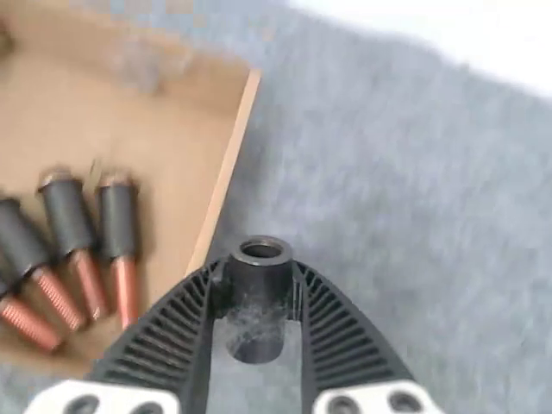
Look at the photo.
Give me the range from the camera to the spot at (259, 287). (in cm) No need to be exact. 11 centimeters
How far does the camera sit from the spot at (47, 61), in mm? 224 millimeters
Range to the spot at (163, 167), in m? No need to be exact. 0.22 meters
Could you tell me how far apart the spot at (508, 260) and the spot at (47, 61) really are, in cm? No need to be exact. 31 centimeters
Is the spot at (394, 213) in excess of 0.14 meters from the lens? yep
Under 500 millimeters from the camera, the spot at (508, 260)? yep
